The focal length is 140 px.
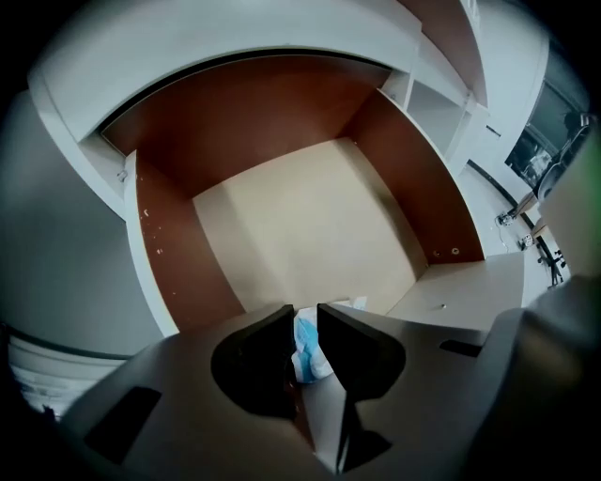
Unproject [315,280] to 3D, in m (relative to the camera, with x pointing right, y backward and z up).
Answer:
(0.016, -0.165, -0.051)

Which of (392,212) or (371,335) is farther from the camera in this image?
(392,212)

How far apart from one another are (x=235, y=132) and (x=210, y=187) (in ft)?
0.258

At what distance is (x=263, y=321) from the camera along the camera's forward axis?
0.066m

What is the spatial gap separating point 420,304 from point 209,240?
276 mm

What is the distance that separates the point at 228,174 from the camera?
0.166m

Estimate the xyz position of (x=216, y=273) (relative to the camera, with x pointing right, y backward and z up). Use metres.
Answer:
(-0.090, -0.133, -0.038)

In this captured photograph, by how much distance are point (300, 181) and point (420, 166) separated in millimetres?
167

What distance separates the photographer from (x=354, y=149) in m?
0.214

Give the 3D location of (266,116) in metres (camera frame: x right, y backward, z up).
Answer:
(-0.041, -0.128, 0.135)

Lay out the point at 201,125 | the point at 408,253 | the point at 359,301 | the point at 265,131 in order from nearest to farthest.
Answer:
the point at 201,125
the point at 265,131
the point at 359,301
the point at 408,253

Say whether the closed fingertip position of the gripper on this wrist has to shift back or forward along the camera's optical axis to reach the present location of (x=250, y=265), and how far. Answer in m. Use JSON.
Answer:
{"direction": "forward", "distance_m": 0.044}

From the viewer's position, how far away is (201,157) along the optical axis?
0.409 ft

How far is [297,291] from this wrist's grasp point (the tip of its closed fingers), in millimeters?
51

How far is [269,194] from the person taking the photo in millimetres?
173

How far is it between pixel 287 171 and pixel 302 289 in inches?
6.11

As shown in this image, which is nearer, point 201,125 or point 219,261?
point 201,125

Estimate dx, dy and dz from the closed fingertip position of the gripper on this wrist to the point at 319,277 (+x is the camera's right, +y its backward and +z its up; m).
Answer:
(0.013, -0.056, 0.005)

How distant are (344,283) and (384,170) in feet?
0.621

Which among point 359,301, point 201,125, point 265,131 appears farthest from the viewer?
point 359,301

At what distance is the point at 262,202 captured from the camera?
169 mm

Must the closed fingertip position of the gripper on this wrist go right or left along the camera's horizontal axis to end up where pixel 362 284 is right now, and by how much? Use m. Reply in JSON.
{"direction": "right", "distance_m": 0.072}

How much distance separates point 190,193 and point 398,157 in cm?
29.3

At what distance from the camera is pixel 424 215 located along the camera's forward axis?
0.574ft

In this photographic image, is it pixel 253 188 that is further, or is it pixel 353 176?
pixel 353 176

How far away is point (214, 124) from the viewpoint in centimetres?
10.3

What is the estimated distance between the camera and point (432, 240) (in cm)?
17.9
